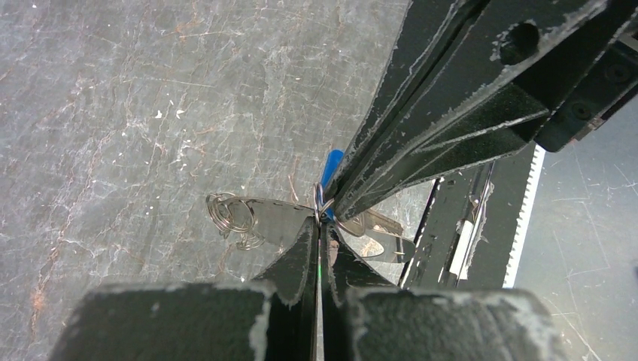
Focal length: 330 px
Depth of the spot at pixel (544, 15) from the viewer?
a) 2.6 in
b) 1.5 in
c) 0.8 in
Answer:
a
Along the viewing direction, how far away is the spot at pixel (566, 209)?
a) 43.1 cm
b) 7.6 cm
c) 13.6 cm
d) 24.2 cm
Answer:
a
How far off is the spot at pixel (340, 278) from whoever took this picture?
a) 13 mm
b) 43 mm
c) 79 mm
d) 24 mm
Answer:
c
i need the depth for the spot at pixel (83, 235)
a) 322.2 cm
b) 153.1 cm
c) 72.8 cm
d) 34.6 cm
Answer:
d
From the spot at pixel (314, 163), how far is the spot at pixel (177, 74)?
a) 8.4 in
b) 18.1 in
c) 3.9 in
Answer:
a
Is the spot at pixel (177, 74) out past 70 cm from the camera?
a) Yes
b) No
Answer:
b
